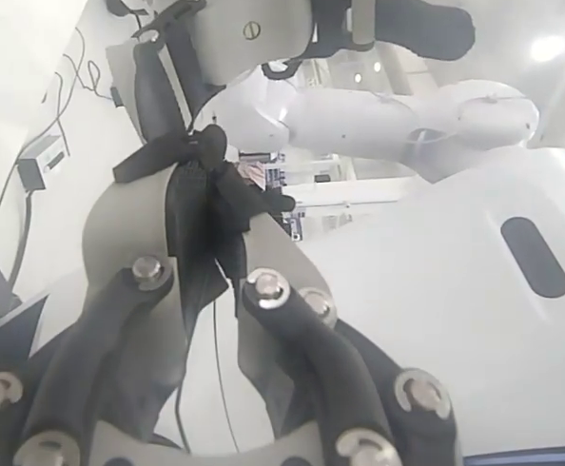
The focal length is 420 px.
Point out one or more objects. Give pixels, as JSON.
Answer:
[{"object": "thin black plastic zip tie", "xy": [179, 157]}]

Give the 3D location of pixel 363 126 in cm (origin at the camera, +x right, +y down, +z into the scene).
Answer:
(9.7, -14.2, 54.9)

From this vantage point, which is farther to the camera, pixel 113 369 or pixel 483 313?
pixel 483 313

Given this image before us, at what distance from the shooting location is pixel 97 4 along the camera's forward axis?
2046 millimetres

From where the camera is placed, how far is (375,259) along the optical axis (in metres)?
0.421

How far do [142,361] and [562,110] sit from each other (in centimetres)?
542.4

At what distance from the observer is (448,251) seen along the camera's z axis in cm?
39.7

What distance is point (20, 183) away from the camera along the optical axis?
53.74 inches

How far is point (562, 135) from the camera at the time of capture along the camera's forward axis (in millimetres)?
4669

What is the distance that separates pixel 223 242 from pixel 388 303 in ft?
0.984

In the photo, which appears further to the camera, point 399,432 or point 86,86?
point 86,86

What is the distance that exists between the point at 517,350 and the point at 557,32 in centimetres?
510.9

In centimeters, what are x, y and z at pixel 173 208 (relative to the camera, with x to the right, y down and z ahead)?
(-2.9, -0.7, 10.5)

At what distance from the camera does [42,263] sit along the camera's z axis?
1.535 m

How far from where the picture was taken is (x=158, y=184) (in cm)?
10.8

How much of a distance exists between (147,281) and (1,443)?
0.119 feet

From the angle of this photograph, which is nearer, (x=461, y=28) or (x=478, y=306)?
(x=461, y=28)

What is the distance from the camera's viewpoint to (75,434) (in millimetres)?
64
